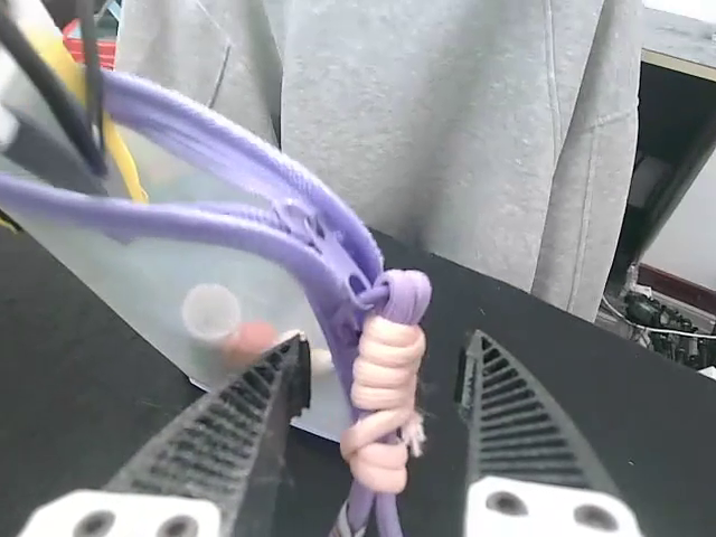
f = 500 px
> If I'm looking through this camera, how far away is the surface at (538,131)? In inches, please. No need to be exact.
About 16 in from the camera.
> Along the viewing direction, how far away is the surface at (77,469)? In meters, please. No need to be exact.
0.25 m.
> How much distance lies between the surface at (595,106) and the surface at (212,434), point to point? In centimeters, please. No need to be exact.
Around 40 cm, point to point.
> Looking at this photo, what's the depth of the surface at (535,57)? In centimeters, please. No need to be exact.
The surface at (535,57) sits about 38 cm away.
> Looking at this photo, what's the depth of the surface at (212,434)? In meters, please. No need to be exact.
Roughly 0.10 m.
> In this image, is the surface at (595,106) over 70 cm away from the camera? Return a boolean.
false
